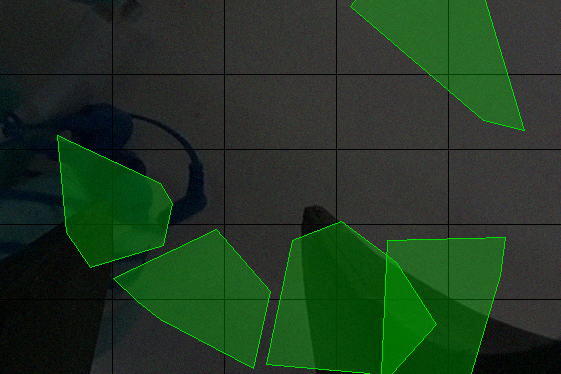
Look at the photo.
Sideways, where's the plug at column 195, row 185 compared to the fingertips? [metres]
Left 0.007 m.
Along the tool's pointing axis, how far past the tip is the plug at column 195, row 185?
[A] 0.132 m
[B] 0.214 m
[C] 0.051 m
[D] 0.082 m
C
